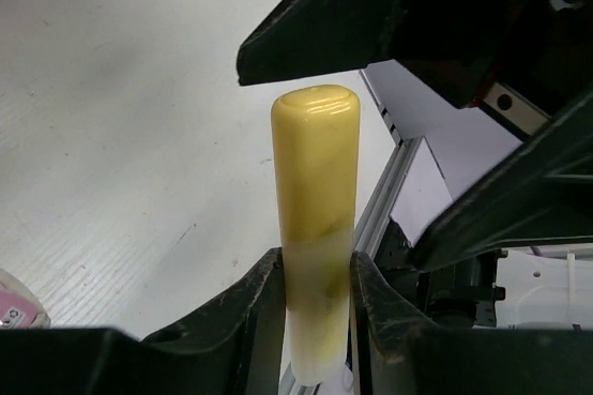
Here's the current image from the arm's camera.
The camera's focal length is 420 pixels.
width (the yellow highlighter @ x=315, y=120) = 2.2cm.
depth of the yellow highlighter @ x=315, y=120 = 10.2cm.
